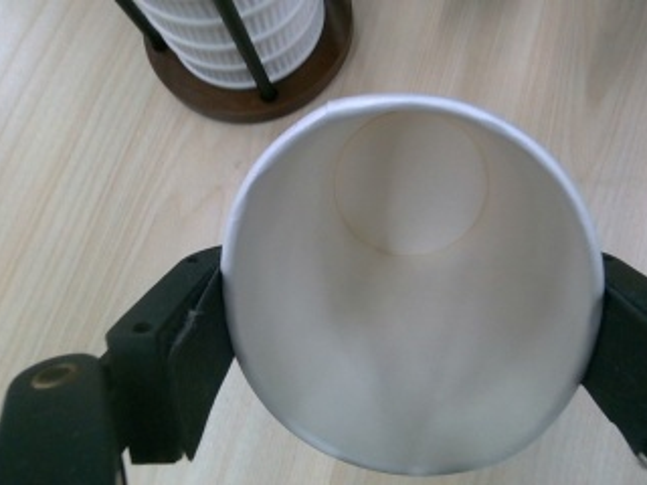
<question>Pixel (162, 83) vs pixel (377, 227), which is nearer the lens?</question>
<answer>pixel (377, 227)</answer>
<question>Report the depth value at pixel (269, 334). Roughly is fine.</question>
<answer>95 millimetres</answer>
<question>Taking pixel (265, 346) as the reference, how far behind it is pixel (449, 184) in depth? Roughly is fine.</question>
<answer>45 millimetres</answer>
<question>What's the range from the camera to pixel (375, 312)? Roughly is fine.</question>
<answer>124 millimetres</answer>
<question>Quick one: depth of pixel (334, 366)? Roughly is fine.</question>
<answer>102 millimetres</answer>
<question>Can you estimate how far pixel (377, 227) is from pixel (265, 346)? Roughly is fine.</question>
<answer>72 millimetres</answer>
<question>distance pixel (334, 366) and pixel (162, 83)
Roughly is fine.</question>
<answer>182 millimetres</answer>
